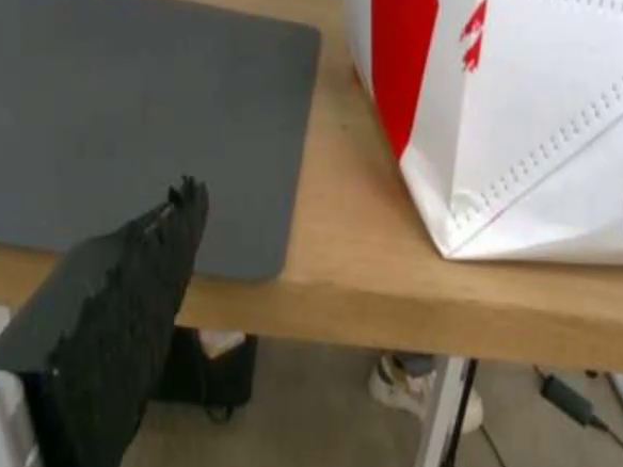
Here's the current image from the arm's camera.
From where this photo was taken, how far away is the surface at (12, 54)?
(1) 527 mm (2) 340 mm
Answer:
2
How long would a straight line from the surface at (65, 376) to the surface at (12, 54) be?
(1) 314 mm (2) 161 mm (3) 82 mm
Answer:
1
How far does the surface at (319, 179) sit from the surface at (6, 298)?
(1) 134 mm (2) 234 mm
Answer:
1
What's the depth to the surface at (65, 376)?
(1) 80 mm (2) 50 mm (3) 129 mm
Answer:
1
